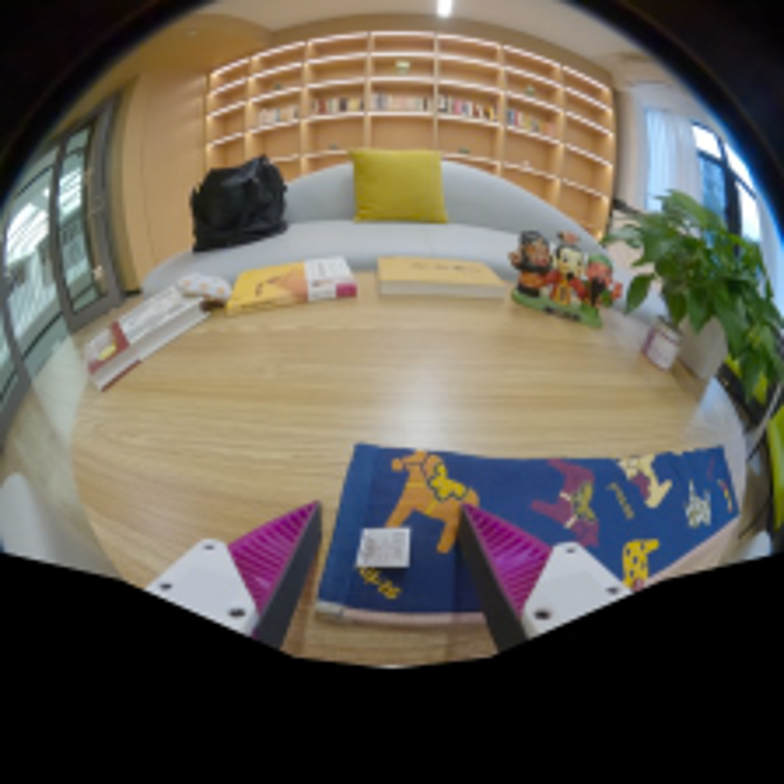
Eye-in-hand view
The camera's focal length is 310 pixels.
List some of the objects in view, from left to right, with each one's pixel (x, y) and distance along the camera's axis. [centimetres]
1. black leather bag: [243, 204], 80.7 cm
2. yellow book: [285, 285], 44.1 cm
3. yellow book: [397, 274], 45.6 cm
4. yellow pillow: [404, 187], 108.5 cm
5. light gray sofa: [488, 215], 121.7 cm
6. colorful cartoon figurine: [533, 260], 41.8 cm
7. colorful cartoon figurine: [565, 281], 43.0 cm
8. colorful cartoon figurine: [600, 281], 39.6 cm
9. blue patterned cloth: [638, 516], 17.7 cm

